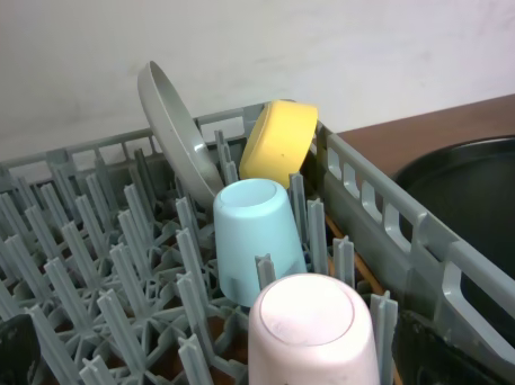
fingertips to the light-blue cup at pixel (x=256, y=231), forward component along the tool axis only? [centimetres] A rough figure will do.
16
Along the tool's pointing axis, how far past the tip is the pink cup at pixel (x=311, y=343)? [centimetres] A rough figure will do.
5
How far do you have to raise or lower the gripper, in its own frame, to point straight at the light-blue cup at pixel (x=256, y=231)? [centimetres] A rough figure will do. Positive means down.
6
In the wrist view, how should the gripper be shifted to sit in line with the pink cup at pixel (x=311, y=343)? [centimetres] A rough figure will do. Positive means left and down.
(-4, 5)
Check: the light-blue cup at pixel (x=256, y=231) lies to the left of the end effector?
no
